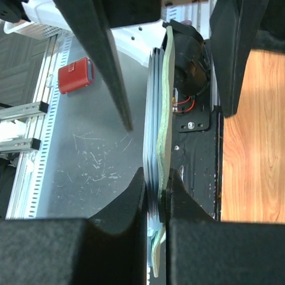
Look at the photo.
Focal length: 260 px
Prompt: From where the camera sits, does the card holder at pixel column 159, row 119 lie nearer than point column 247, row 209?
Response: Yes.

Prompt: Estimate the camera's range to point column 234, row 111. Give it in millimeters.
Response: 170 millimeters.

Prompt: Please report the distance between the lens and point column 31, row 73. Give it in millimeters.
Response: 2517 millimeters.

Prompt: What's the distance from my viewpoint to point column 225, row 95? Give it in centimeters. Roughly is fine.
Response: 17 centimeters.

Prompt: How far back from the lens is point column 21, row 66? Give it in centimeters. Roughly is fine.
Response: 267 centimeters.

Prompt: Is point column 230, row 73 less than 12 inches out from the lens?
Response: Yes.

